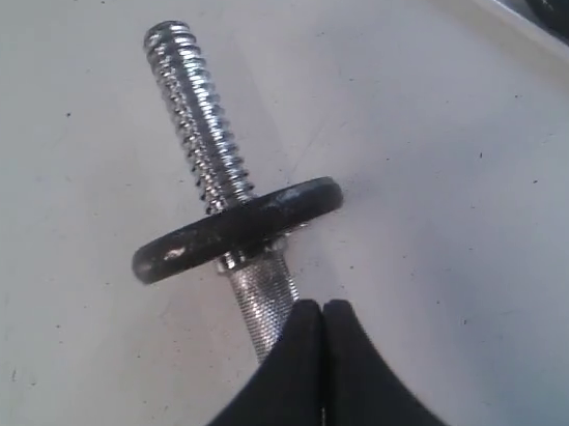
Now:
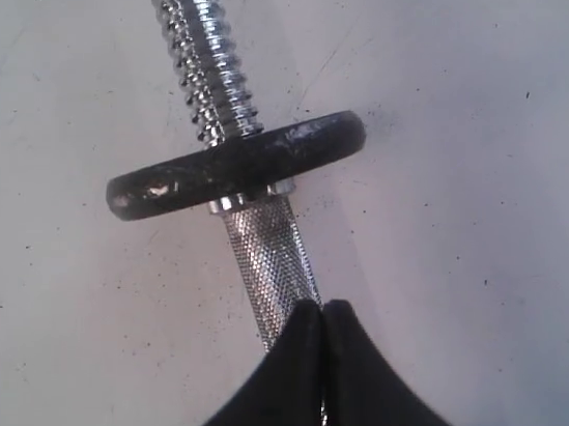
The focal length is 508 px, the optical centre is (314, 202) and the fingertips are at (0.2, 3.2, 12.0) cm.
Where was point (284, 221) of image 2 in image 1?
[280, 274]
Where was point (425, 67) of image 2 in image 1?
[392, 140]
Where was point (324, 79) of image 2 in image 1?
[309, 157]
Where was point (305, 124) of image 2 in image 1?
[291, 188]
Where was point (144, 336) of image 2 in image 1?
[162, 400]
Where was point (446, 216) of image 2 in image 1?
[421, 264]
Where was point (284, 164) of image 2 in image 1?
[276, 222]
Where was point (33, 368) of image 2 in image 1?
out of view
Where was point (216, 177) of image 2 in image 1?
[222, 236]
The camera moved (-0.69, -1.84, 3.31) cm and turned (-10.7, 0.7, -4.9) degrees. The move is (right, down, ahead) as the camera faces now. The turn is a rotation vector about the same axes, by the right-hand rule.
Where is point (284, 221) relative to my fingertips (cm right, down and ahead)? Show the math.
Same point in image 1: (280, 274)
Lens distortion: small
With the camera's turn undone = (280, 274) rotated by (10.7, -0.7, 4.9) degrees = (272, 175)
Parallax in y = 175 − 221 = -46 px
Pixels from centre = 175 − 202 = -27 px
Depth = (focal length × move down − pixels from centre × move ahead) ÷ parallax = (508 × (-1.84) − (-27) × 3.31) ÷ (-46) = (-934.72 − (-89.37)) ÷ (-46) = -845.35 ÷ (-46) = 18.4 cm
Right of the camera = (x − centre x) × depth ÷ focal length = (284 − 314) × 18.4 ÷ 508 = -1.1 cm
Down from the camera = (y − centre y) × depth ÷ focal length = (221 − 202) × 18.4 ÷ 508 = 0.7 cm
From the fingertips = (right, down, depth) − fingertips = (-1.1, 0.7, 18.4) − (0.2, 3.2, 12.0) = (-1.3, -2.5, 6.4) cm
Would closing now pinch that exact spot? no
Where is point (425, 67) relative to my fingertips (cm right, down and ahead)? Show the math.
Same point in image 1: (392, 140)
Lens distortion: small
With the camera's turn undone = (392, 140) rotated by (10.7, -0.7, 4.9) degrees = (398, 48)
Parallax in x = 398 − 425 = -27 px
Pixels from centre = 398 − 314 = 84 px
Depth = (focal length × move right − pixels from centre × move ahead) ÷ parallax = (508 × (-0.69) − 84 × 3.31) ÷ (-27) = (-350.52 − 278.04) ÷ (-27) = -628.56 ÷ (-27) = 23.3 cm
Right of the camera = (x − centre x) × depth ÷ focal length = (425 − 314) × 23.3 ÷ 508 = 5.1 cm
Down from the camera = (y − centre y) × depth ÷ focal length = (67 − 202) × 23.3 ÷ 508 = -6.2 cm
From the fingertips = (right, down, depth) − fingertips = (5.1, -6.2, 23.3) − (0.2, 3.2, 12.0) = (4.9, -9.4, 11.3) cm
Would closing now pinch that exact spot? no
